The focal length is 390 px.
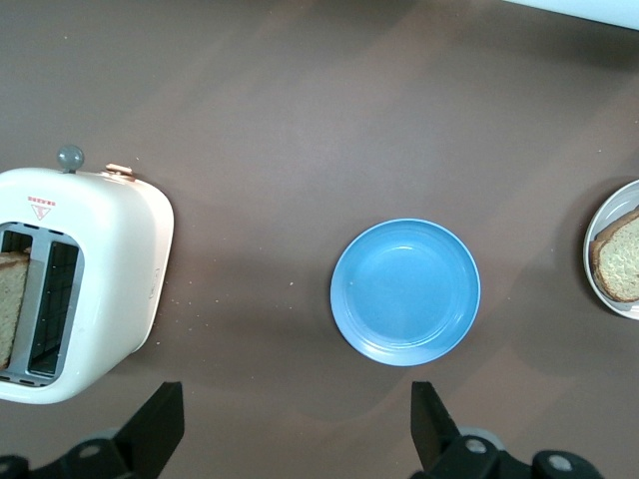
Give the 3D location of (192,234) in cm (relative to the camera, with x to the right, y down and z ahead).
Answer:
(-17.4, -1.3, 51.4)

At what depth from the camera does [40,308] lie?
14.18 inches

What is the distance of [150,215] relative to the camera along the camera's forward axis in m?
0.43

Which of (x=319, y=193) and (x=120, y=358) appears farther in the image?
(x=319, y=193)

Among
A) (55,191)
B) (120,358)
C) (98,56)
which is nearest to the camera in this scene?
(55,191)

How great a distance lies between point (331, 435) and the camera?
556 millimetres

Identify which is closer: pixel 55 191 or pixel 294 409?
pixel 55 191

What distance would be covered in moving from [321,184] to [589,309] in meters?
0.42

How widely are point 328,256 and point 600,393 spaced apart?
0.45 metres

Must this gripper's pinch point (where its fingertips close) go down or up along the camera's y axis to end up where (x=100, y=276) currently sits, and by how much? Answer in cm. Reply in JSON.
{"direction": "up", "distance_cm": 3.2}

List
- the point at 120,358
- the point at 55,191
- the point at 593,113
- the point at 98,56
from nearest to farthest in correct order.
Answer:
the point at 55,191 → the point at 120,358 → the point at 98,56 → the point at 593,113

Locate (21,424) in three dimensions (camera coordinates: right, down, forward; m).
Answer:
(-0.417, 0.250, 0.532)

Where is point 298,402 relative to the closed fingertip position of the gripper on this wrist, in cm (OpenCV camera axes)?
(-2.5, 16.3, 38.3)

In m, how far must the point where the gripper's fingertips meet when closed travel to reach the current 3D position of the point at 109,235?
0.28

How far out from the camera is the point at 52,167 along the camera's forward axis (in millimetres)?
497

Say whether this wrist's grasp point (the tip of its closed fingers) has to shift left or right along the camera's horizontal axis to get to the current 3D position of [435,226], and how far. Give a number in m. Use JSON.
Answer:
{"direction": "right", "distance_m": 0.156}

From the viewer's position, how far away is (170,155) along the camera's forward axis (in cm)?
50.1

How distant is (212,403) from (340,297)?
0.24 meters

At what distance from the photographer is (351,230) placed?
1.716 ft

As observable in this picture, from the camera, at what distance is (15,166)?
49.5cm

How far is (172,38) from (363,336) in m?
0.46

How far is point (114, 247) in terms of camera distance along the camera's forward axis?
360mm

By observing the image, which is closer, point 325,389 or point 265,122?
point 265,122

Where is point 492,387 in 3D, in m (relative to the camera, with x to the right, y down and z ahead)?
(0.246, 0.209, 0.558)

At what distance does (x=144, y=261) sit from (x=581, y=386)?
62.5 centimetres

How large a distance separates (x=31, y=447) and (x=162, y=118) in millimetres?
490

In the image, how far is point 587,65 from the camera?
1.683 feet
